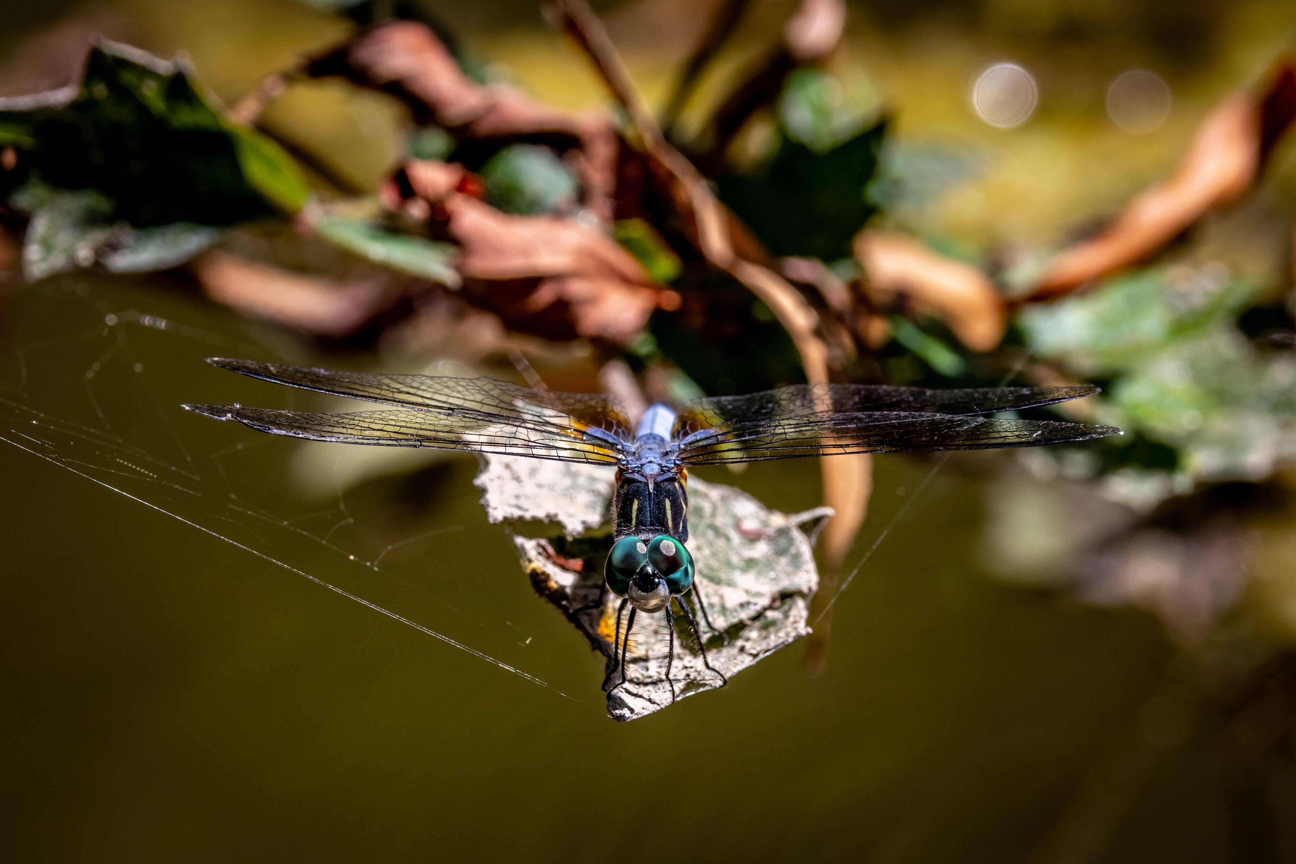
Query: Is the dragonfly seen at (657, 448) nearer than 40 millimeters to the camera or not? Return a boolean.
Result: False
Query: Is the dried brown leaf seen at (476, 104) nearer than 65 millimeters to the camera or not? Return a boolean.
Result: False
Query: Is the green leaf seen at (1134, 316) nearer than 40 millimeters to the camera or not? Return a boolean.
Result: False
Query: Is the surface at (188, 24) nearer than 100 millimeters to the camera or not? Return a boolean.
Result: False
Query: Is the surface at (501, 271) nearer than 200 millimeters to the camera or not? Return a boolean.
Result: True
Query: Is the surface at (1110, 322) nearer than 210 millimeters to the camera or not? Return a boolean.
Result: True
